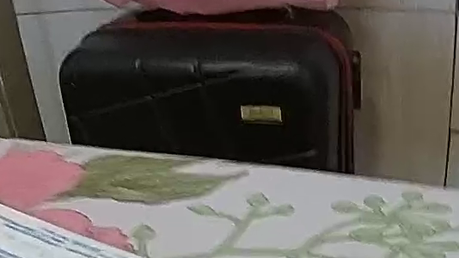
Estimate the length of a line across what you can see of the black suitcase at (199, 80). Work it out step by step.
Real size ≈ 37.9 cm
Opposite edges: (60, 69), (359, 94)
Size in pixels = √((359 - 60)² + (94 - 69)²) = 300 px
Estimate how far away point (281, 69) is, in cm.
71.2
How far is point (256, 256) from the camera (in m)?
0.234
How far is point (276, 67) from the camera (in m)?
0.713
